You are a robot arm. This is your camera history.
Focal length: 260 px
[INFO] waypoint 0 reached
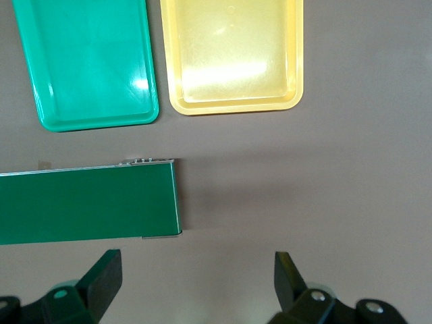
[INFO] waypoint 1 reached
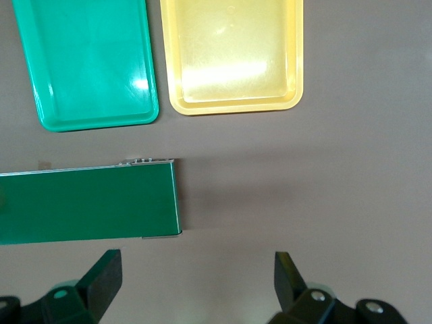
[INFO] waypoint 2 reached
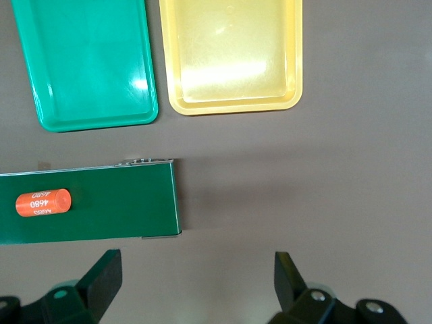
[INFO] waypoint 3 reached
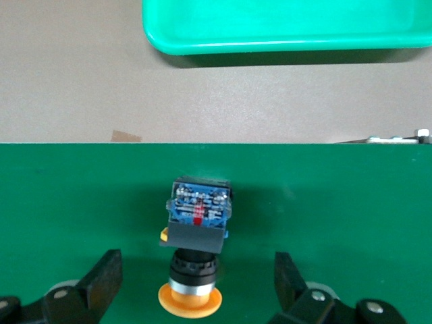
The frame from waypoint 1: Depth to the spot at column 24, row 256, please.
24.8 inches.
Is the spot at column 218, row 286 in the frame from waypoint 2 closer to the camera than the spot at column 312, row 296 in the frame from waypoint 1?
No.
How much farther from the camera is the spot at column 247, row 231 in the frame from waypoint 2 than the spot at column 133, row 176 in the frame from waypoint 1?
3.6 inches.
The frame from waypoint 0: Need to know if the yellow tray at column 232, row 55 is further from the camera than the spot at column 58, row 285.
No.
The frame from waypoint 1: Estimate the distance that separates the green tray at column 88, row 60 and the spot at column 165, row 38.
6.8 inches.
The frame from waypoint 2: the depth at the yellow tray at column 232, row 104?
21.1 inches.
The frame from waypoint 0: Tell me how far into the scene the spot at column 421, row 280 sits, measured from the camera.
24.3 inches.
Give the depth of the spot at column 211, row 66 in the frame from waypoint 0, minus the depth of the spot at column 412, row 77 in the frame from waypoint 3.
12.1 inches.
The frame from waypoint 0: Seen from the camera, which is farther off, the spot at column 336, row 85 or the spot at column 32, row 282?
The spot at column 32, row 282.
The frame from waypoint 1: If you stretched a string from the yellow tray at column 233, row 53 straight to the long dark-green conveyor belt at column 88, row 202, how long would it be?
16.5 inches.
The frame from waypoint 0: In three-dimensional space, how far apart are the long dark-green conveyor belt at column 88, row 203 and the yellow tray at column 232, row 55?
16.5 inches.
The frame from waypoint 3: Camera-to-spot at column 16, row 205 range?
7.3 inches.
